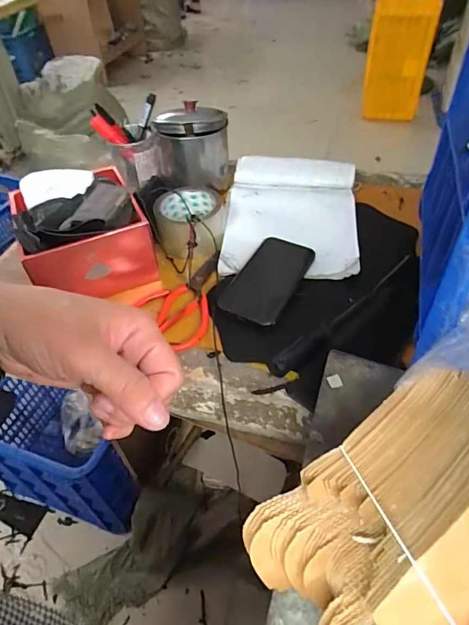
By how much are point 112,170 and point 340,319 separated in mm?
392

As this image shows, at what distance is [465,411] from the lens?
29.0 cm

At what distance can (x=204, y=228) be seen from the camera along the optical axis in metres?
0.582

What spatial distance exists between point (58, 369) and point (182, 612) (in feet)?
3.062

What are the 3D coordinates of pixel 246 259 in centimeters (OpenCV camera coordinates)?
(1.6, -7.4, 58.6)

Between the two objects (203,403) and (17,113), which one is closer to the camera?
(203,403)

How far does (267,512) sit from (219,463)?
621 mm

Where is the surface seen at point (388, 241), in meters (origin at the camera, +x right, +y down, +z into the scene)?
(0.224, -0.104, 0.616)

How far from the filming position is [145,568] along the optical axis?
0.945 metres

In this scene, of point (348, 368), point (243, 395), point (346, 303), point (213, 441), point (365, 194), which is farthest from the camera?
point (213, 441)

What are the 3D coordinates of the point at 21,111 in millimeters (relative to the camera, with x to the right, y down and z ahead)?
(-1119, -1057, 2225)

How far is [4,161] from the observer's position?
2.464m

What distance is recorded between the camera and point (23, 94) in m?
2.227

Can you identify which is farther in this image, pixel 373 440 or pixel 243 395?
pixel 243 395

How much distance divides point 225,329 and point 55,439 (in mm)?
909

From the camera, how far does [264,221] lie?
63.2cm

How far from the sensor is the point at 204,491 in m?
0.867

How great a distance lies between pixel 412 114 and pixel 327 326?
2.526 meters

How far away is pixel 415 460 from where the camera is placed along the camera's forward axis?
0.916ft

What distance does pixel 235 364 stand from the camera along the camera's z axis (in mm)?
491

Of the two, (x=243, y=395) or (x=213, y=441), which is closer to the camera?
(x=243, y=395)

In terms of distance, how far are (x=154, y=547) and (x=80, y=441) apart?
385 mm

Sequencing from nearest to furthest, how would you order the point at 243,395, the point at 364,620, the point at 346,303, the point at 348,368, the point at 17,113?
the point at 364,620 → the point at 348,368 → the point at 243,395 → the point at 346,303 → the point at 17,113
